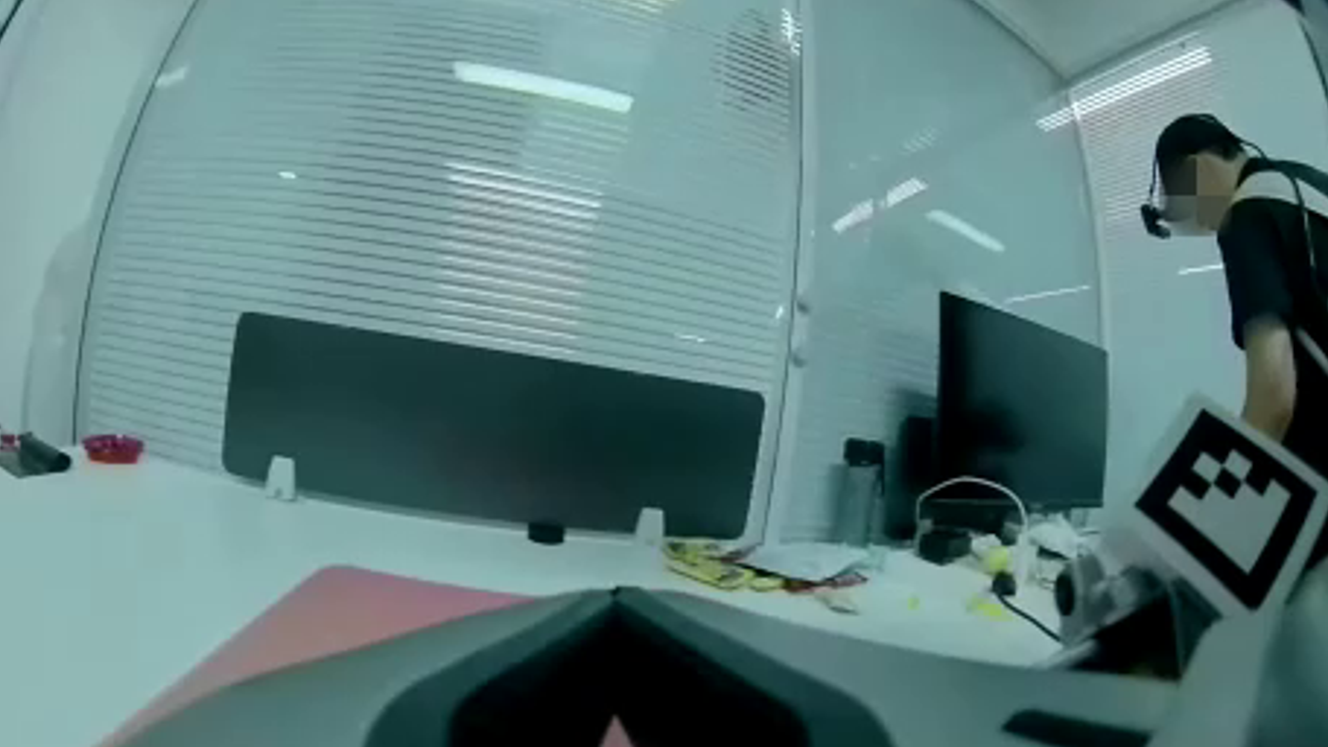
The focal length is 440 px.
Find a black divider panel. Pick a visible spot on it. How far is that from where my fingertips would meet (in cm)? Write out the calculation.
Where the fingertips would meet: pixel (637, 581), depth: about 11.0 cm
Black divider panel: pixel (488, 427), depth: about 58.9 cm
Forward = object depth - fingertip depth = 58.9 - 11.0 = 47.9 cm
Right of the fingertips: about -17.1 cm
Down from the fingertips: about 1.2 cm
Distance = sqrt(forward^2 + right^2 + down^2) = sqrt(47.9^2 + (-17.1)^2 + 1.2^2) = 50.9 cm
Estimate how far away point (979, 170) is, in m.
0.85
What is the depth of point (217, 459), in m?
0.53
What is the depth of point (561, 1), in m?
0.66
